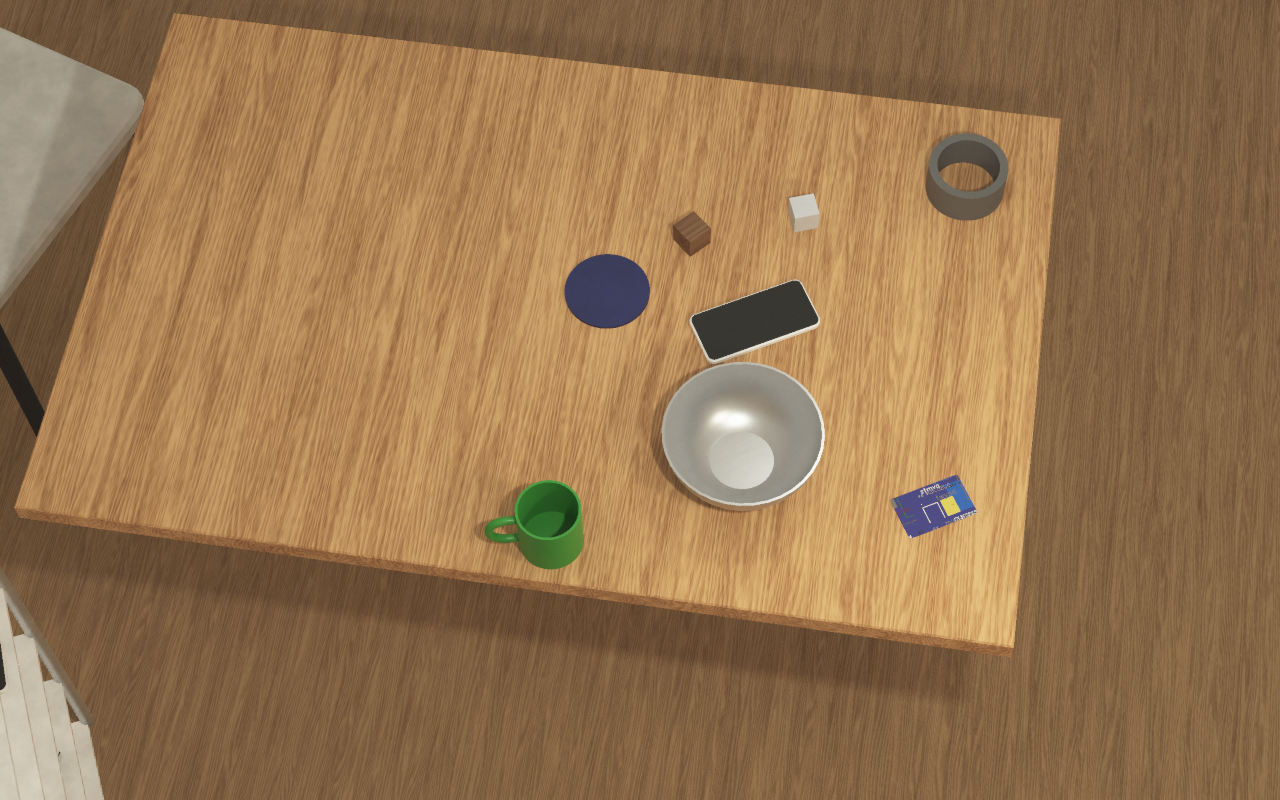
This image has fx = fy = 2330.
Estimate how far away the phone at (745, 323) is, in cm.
283.9
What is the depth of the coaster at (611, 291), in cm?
280.2
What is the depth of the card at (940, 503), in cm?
271.3
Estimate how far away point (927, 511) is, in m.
2.659
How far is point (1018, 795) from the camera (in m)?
3.324
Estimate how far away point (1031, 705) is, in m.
3.389
